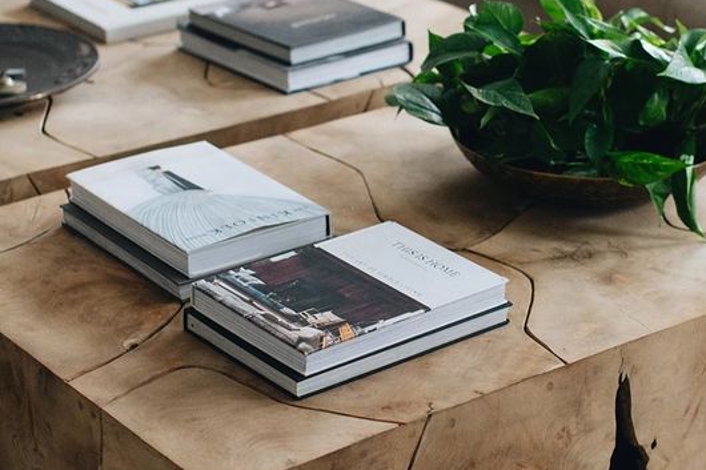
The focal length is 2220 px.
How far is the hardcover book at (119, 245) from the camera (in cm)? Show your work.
Opposite edges: (62, 209), (190, 294)
Physical size ≈ 20.4 cm
Size in pixels = sqrt((190 - 62)^2 + (294 - 209)^2) = 154 px
Depth = focal length * physical size / size in pixels = 2220 * 20.4 / 154 = 294.1 cm
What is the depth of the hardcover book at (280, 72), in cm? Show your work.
Opposite edges: (179, 45), (412, 59)
Physical size ≈ 38.2 cm
Size in pixels = sqrt((412 - 179)^2 + (59 - 45)^2) = 233 px
Depth = focal length * physical size / size in pixels = 2220 * 38.2 / 233 = 364.0 cm
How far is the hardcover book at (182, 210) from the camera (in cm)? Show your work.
Opposite edges: (68, 177), (327, 234)
Physical size ≈ 35.5 cm
Size in pixels = sqrt((327 - 68)^2 + (234 - 177)^2) = 265 px
Depth = focal length * physical size / size in pixels = 2220 * 35.5 / 265 = 297.4 cm
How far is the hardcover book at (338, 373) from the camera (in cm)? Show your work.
Opposite edges: (183, 322), (508, 322)
Physical size ≈ 39.9 cm
Size in pixels = 508 - 183 = 325 px
Depth = focal length * physical size / size in pixels = 2220 * 39.9 / 325 = 272.5 cm
